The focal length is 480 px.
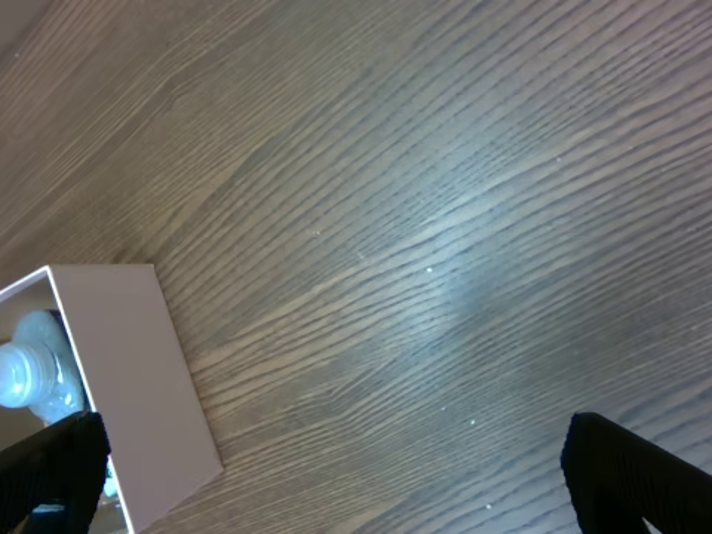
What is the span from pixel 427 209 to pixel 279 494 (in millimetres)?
248

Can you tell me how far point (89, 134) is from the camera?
1.423ft

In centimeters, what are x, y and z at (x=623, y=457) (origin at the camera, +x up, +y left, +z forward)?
(-3.0, -4.2, 7.8)

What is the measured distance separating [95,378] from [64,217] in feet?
0.691

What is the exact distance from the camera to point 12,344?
30.3cm

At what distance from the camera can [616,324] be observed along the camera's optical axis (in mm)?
307

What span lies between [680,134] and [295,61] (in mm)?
264

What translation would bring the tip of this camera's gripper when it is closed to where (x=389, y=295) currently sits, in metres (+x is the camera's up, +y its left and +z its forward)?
(0.014, -0.029, 0.254)

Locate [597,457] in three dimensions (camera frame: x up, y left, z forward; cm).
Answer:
(-3.3, -4.2, 8.5)

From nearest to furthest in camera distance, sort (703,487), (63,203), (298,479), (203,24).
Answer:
(703,487), (298,479), (203,24), (63,203)

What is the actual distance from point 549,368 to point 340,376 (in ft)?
0.472

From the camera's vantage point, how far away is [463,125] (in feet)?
1.094

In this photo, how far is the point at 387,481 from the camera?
349 mm

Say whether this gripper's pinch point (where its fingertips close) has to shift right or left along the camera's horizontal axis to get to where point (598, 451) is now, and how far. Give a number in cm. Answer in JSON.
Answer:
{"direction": "right", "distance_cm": 4.7}

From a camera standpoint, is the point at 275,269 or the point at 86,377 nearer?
the point at 86,377

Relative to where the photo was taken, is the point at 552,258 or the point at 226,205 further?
the point at 226,205

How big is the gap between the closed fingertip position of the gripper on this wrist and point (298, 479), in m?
0.307

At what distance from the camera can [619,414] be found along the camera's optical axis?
12.05 inches

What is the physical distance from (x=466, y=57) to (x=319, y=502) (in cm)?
34.0

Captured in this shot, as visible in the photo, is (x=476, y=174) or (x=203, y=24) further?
(x=203, y=24)

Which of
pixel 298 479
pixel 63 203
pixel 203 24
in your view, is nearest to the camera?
pixel 298 479

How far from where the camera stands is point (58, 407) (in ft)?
1.015

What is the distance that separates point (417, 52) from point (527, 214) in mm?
138

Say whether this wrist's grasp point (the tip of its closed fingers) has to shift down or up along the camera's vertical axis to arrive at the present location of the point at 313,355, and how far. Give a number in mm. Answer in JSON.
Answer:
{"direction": "down", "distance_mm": 33}

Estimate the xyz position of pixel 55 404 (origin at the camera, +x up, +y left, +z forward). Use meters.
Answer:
(-0.092, 0.200, 0.308)

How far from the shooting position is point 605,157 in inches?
12.12

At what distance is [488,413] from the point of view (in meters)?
0.329
